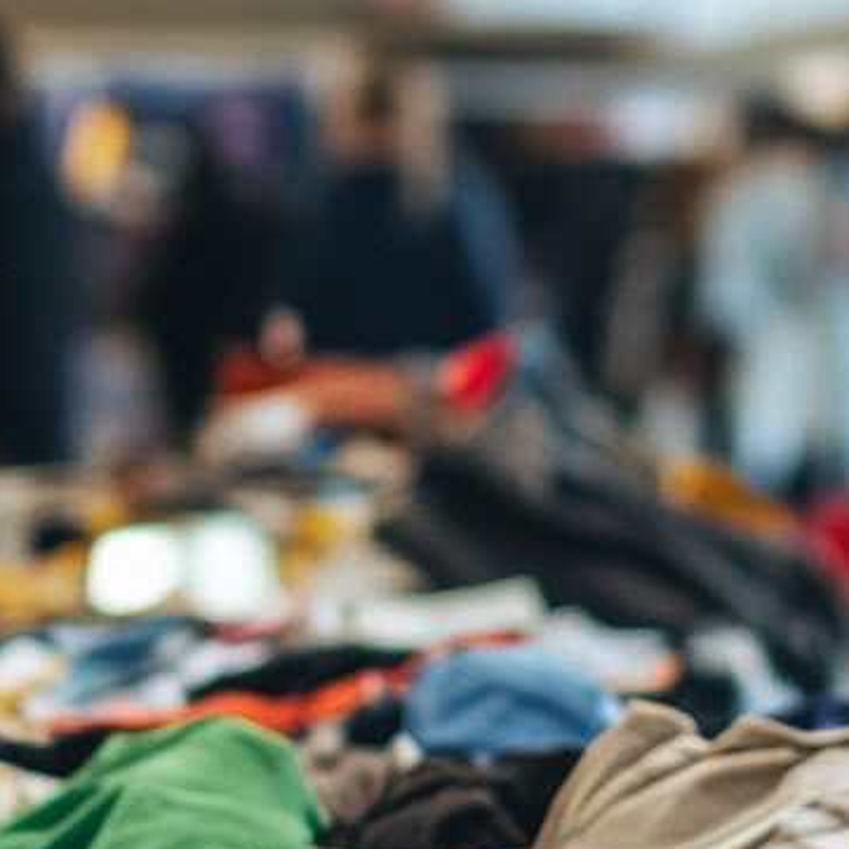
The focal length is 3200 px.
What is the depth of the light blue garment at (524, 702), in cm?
293.8
